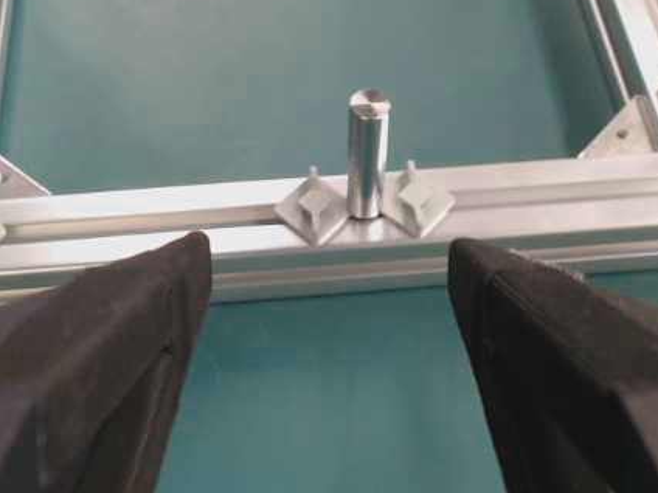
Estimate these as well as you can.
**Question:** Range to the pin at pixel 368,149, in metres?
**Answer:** 0.291 metres

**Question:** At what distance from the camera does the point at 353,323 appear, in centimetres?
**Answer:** 33.4 centimetres

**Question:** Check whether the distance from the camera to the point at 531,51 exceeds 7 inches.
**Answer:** yes

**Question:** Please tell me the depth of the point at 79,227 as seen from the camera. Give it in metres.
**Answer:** 0.324 metres

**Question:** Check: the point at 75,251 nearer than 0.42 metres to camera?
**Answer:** yes

